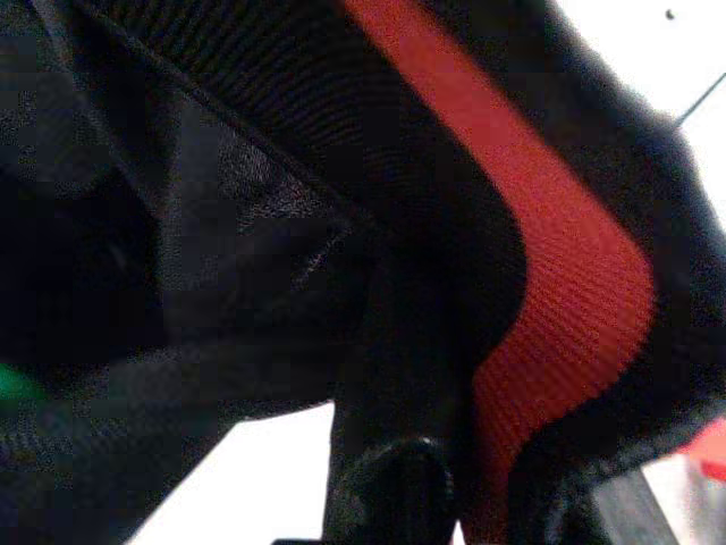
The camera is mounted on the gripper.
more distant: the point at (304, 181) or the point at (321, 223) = point at (321, 223)
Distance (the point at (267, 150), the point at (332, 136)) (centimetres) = 1.5
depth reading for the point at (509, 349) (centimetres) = 5.8
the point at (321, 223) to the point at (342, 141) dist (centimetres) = 3.3
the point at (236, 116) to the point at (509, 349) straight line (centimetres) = 5.6
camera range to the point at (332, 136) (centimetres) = 7.3
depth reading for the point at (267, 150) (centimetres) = 8.1
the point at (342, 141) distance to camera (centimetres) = 7.3
